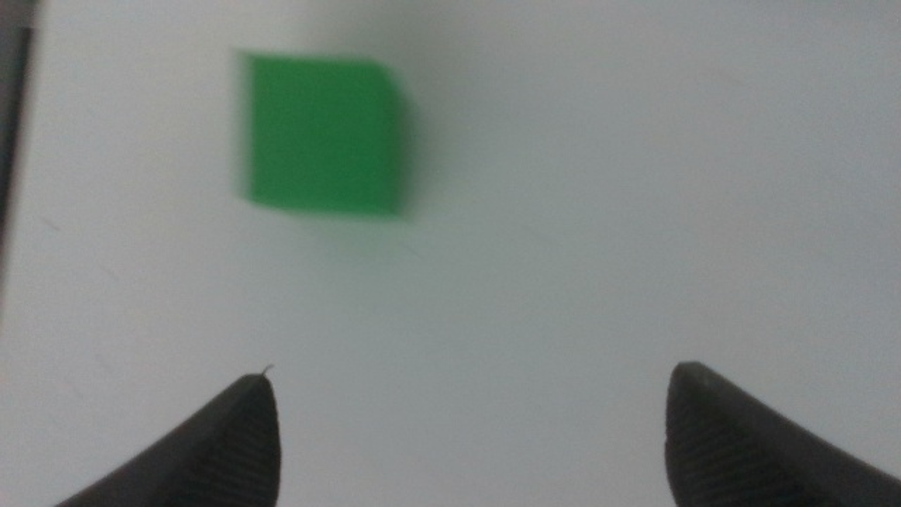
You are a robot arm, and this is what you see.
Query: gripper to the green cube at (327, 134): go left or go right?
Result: Left
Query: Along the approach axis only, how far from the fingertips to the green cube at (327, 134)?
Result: About 106 mm
